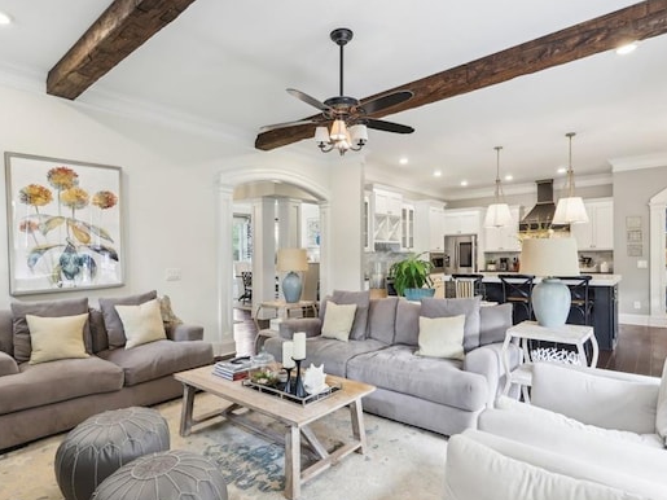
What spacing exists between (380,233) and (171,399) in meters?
4.70

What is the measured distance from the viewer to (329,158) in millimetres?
6445

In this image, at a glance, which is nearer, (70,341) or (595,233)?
(70,341)

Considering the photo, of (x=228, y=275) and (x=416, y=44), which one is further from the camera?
(x=228, y=275)

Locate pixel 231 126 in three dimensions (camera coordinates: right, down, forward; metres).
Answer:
(-1.29, -1.56, 5.03)

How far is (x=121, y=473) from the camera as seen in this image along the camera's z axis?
1708 millimetres

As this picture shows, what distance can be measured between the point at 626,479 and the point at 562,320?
233 centimetres

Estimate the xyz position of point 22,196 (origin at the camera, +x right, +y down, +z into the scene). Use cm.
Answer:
(-275, -47, 349)

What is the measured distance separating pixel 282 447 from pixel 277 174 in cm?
386

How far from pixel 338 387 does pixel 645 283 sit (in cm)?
688

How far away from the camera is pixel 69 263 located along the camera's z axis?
12.3 ft

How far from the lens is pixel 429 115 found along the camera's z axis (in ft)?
15.3

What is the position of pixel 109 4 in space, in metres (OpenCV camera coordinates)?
(-1.45, -1.58, 2.56)

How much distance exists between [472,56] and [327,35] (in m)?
1.23

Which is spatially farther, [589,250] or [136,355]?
[589,250]

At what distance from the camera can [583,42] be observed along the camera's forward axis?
9.21 feet

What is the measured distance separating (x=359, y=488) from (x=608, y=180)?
8399 mm

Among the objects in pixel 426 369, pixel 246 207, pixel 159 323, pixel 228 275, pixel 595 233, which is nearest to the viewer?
pixel 426 369

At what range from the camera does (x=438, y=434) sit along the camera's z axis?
295 cm

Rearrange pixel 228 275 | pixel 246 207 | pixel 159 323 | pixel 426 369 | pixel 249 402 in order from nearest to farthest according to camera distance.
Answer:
pixel 249 402, pixel 426 369, pixel 159 323, pixel 228 275, pixel 246 207

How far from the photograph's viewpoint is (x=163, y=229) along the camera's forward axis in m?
4.49

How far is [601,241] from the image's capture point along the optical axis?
7972 millimetres

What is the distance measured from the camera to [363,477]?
2.39m
